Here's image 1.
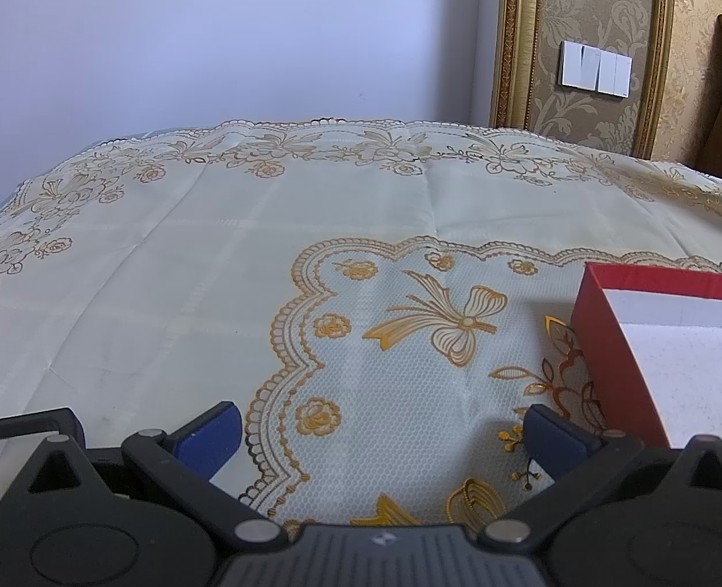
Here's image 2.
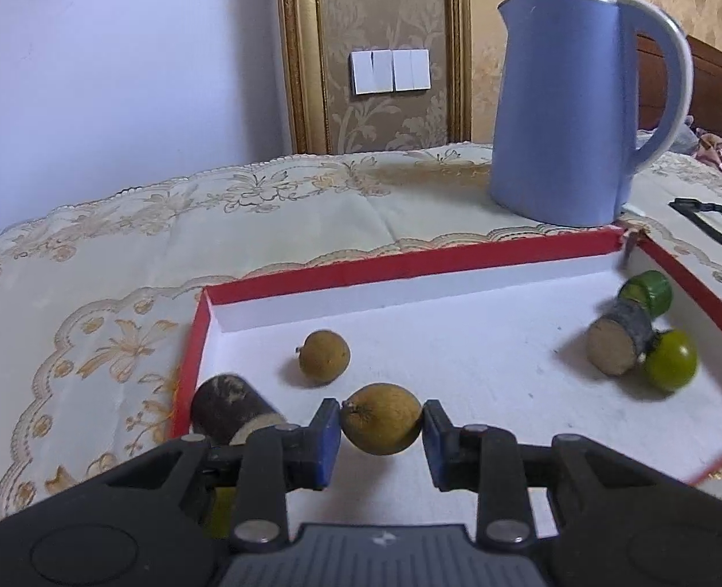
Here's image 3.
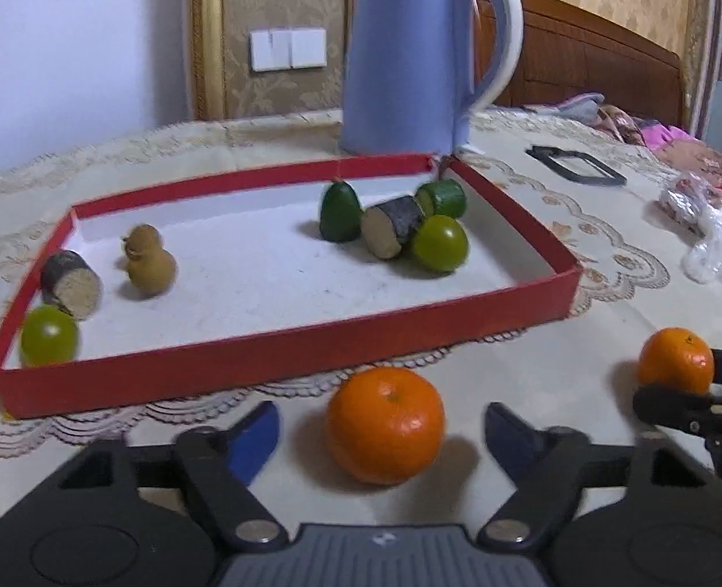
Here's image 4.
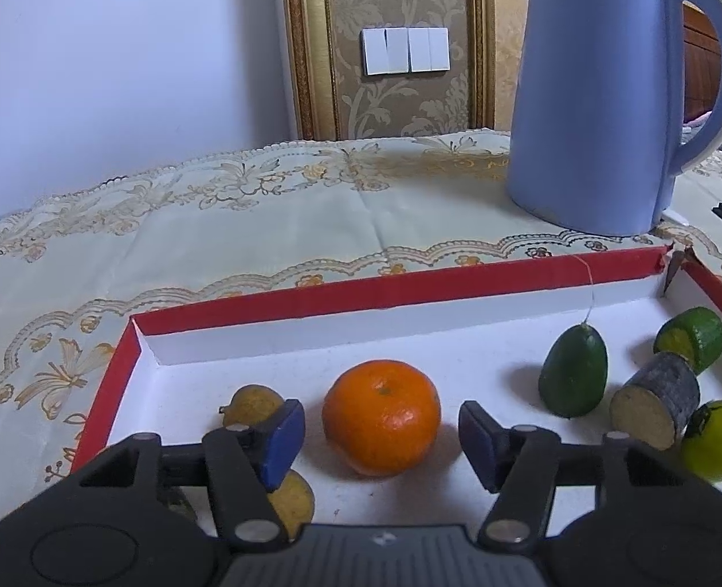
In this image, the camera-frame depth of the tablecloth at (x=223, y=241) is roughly 323mm.
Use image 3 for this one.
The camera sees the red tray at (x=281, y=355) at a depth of 176mm.
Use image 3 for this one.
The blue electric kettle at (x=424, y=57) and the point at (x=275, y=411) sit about 378mm from each other.
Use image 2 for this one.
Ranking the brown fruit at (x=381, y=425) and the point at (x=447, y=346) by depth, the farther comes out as the point at (x=447, y=346).
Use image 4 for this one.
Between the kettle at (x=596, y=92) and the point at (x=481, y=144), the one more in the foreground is the kettle at (x=596, y=92).
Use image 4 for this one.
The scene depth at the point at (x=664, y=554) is 43mm.
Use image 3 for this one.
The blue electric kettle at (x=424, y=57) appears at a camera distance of 379mm.
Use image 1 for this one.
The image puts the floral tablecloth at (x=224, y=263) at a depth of 246mm.
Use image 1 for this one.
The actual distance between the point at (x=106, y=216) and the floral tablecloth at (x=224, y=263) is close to 155mm.
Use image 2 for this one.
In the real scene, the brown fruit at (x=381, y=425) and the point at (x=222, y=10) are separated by 864mm, point to point.
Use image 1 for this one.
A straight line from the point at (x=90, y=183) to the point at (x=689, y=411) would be 522mm long.
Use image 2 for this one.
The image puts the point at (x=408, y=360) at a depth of 236mm.
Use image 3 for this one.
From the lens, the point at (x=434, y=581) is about 47mm away.
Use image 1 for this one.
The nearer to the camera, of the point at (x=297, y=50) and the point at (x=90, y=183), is the point at (x=90, y=183).
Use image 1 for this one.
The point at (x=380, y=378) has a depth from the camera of 172mm.
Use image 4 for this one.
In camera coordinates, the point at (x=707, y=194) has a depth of 362mm.
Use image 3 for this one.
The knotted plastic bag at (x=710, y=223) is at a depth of 303mm.
